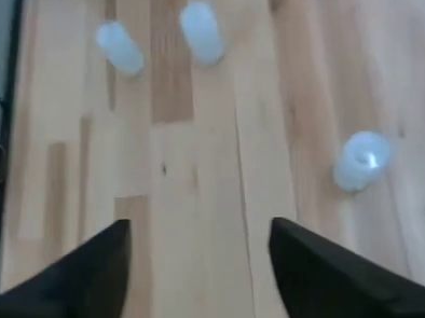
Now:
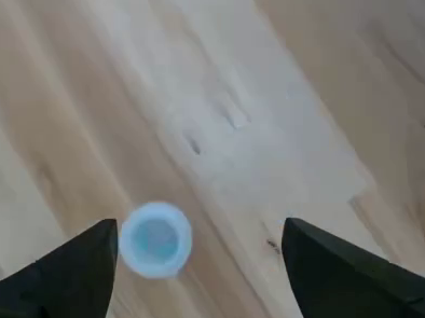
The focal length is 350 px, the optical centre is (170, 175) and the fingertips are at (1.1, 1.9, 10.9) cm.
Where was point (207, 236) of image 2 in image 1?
[381, 184]
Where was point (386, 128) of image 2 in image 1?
out of view
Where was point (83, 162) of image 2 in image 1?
[318, 112]
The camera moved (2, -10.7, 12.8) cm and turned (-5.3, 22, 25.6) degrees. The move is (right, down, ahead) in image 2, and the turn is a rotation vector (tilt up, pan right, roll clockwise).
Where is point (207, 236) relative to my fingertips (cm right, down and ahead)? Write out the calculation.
Same point in image 1: (381, 184)
Lens distortion: small
Corrected for the turn = (381, 184) rotated by (5.3, -22, -25.6) degrees = (210, 99)
Disparity in y = 99 - 236 = -137 px
Pixels from centre = 99 - 175 = -76 px
Depth = (focal length * move down - pixels from centre * move ahead) / disparity = (350 * (-10.7) - (-76) * 12.8) / (-137) = (-3745 - (-972.8)) / (-137) = -2772.2 / (-137) = 20.2 cm
Right of the camera = (x - centre x) * depth / focal length = (207 - 170) * 20.2 / 350 = 2.1 cm
Down from the camera = (y - centre y) * depth / focal length = (236 - 175) * 20.2 / 350 = 3.5 cm
From the fingertips = (right, down, depth) - fingertips = (2.1, 3.5, 20.2) - (1.1, 1.9, 10.9) = (1.0, 1.6, 9.3) cm
Would closing now pinch that exact spot? no
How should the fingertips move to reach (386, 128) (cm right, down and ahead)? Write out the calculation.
Same point in image 1: out of view, so can't triangulate
Depth by eye ≈ 21.2 cm
Right of the camera = (x - centre x) * depth / focal length = (386 - 170) * 21.2 / 350 = 13.1 cm
Down from the camera = (y - centre y) * depth / focal length = (128 - 175) * 21.2 / 350 = -2.8 cm
From the fingertips = (right, down, depth) - fingertips = (13.1, -2.8, 21.2) - (1.1, 1.9, 10.9) = (12.0, -4.7, 10.3) cm
Would closing now pinch that exact spot? no
